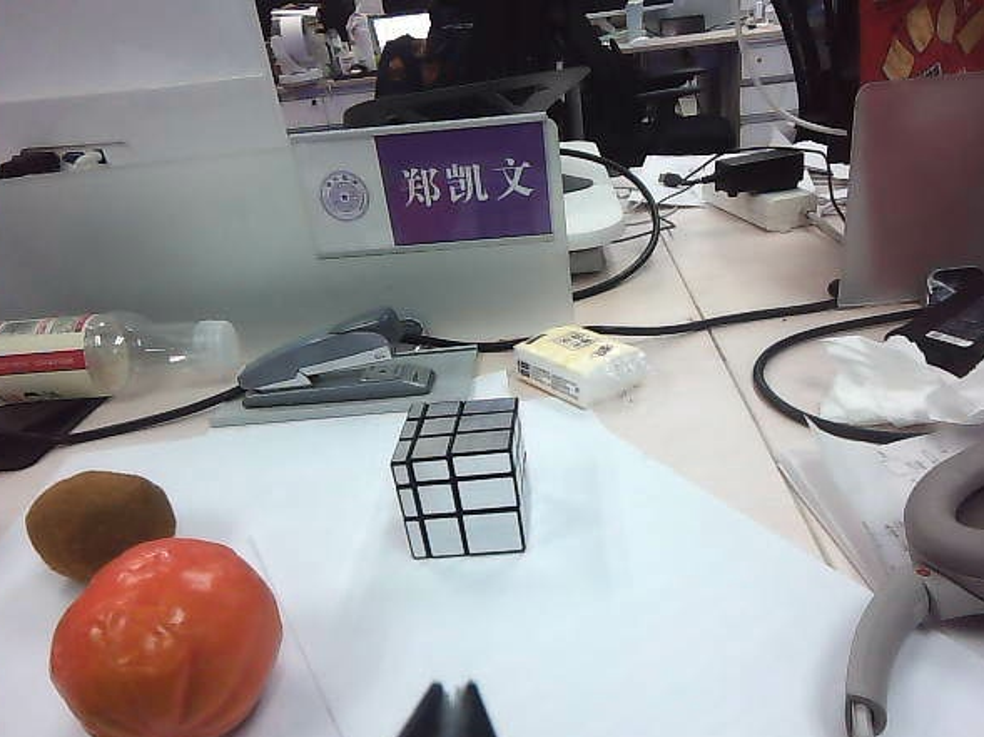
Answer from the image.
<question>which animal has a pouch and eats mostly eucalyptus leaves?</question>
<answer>The koala</answer>
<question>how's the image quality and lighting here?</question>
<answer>It's brightly lit indoors with washed-out white paper, and the image is a bit soft and grainy.</answer>
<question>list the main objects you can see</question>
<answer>A tomato, a brown oval fruit, a mirror-style puzzle cube, a stapler, a plastic bottle, a yellow-and-white packet, a nameplate, cables and crumpled tissue.</answer>
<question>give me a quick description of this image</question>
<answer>A cluttered office desk seen from a gripper camera, with a silver puzzle cube, a red tomato and a brown kiwi-like fruit on white paper in front of a stapler and a purple nameplate.</answer>
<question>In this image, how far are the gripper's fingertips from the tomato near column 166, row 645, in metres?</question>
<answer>~0.200 m</answer>
